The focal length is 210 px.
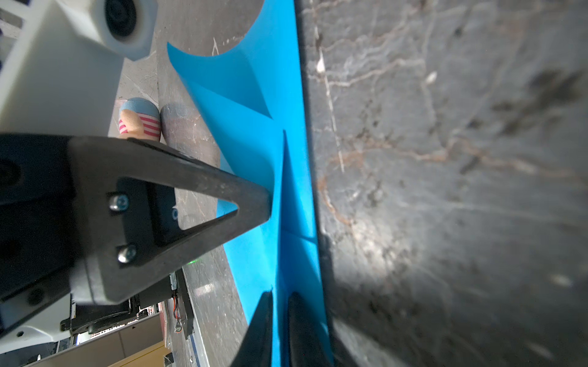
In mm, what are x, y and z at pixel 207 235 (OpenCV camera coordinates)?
(-34, 22, 94)

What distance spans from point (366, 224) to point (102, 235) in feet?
0.325

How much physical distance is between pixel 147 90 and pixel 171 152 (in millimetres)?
495

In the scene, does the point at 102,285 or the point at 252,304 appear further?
the point at 252,304

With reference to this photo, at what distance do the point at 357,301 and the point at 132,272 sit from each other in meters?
0.090

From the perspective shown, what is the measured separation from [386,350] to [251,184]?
2.90 inches

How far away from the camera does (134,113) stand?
0.376 m

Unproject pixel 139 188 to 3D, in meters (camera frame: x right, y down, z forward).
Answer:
(-0.066, 0.002, 0.095)

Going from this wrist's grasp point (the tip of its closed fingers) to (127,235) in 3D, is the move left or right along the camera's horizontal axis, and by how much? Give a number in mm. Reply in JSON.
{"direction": "left", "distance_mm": 64}

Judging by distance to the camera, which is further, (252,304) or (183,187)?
(252,304)

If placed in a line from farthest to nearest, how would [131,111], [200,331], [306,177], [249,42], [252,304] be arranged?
1. [131,111]
2. [200,331]
3. [252,304]
4. [249,42]
5. [306,177]

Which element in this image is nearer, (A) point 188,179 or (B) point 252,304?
(A) point 188,179

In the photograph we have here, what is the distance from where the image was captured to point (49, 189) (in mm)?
72

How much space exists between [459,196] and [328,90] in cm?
4.7

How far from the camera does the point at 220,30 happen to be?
139mm

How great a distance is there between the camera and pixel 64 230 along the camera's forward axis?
8.1 centimetres

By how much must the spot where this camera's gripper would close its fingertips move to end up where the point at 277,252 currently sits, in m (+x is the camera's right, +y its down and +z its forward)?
(-0.001, -0.021, 0.001)

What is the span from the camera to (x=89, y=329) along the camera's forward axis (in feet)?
0.975

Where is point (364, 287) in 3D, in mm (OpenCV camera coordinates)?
(27, 31, 66)

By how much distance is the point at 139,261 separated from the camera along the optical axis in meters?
0.090

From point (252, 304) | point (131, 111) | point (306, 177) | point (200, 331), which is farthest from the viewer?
point (131, 111)

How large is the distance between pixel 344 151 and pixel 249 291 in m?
0.104

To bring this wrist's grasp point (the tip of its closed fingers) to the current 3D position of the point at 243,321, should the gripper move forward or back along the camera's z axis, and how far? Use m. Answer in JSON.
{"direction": "forward", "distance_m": 0.059}

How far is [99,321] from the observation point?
301 mm

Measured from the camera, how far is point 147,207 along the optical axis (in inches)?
3.91

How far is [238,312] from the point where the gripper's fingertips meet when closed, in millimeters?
85

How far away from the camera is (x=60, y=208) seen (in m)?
0.079
